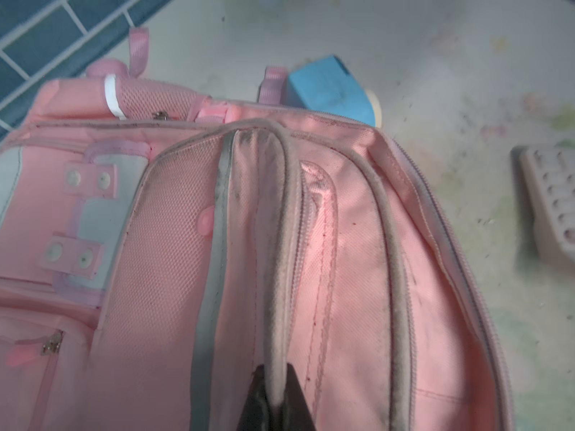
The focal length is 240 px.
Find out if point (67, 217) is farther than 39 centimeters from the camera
No.
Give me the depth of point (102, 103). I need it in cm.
The camera is 21.9 centimeters from point (102, 103).
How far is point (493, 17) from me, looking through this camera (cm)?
I'd estimate 34.1 centimeters.
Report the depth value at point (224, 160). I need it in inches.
Maybe 5.9 inches.
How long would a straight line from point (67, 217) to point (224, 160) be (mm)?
That's roughly 155 millimeters.
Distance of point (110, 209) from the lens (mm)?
190 millimeters.
